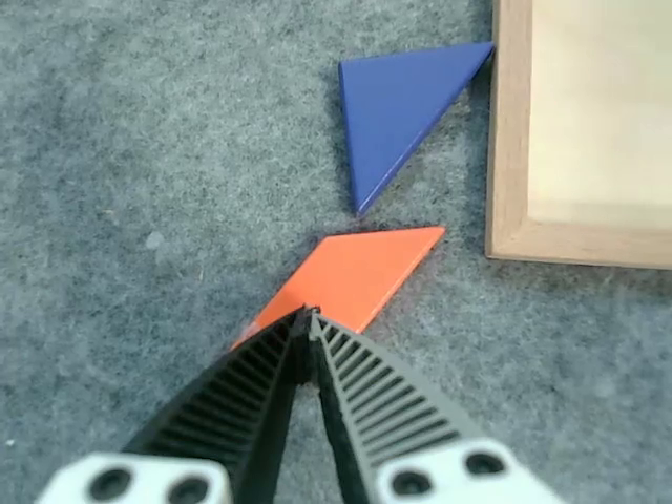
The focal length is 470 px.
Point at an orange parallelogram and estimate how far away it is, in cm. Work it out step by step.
Location: (351, 275)
Edges: (315, 249), (382, 306)
Span in pixels = sqrt((382 - 315)^2 + (306 - 249)^2) = 88 px
True span: about 2.5 cm
Distance = focal length * true span / span in pixels = 470 * 2.5 / 88 = 13.4 cm
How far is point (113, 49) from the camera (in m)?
0.161
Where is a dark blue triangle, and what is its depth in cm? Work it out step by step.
Location: (397, 95)
Edges: (341, 62), (428, 131)
Span in pixels = sqrt((428 - 341)^2 + (131 - 62)^2) = 111 px
True span: about 3.4 cm
Distance = focal length * true span / span in pixels = 470 * 3.4 / 111 = 14.4 cm
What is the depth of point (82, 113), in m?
0.159
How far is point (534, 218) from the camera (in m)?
0.134
